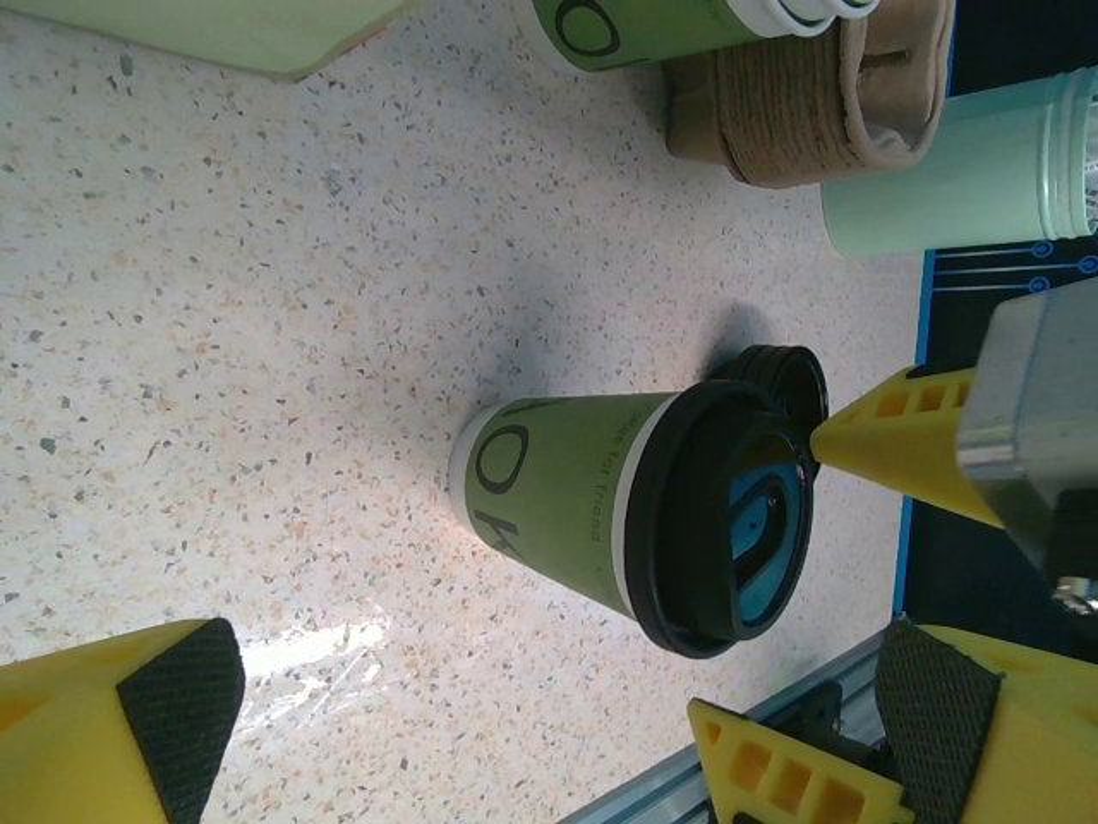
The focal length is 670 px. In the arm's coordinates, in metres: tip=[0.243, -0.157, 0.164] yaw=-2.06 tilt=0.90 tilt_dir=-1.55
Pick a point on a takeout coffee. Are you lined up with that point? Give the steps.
Takeout coffee: at (549, 498)
Going straight down, the gripper lands at: (182, 497)
Offset right in the image: about 0.092 m
Offset up in the image: about -0.005 m
Image right, in the arm's axes = (cos(yaw), sin(yaw)) = (cos(-2.06), sin(-2.06)) = (-0.470, -0.883)
Image up, in the arm's axes = (-sin(yaw), cos(yaw)) = (0.883, -0.470)
Move = offset right * image right + offset up * image up = 0.092 * (-0.470, -0.883) + (-0.005) * (0.883, -0.470) = (-0.048, -0.079) m
Target = tip + move = (0.243, -0.157) + (-0.048, -0.079) = (0.195, -0.236) m
Distance to move = sqrt((-0.048)^2 + (-0.079)^2) = 0.092 m
Lined up (within 0.02 m)? 0.092 >= 0.02, so no
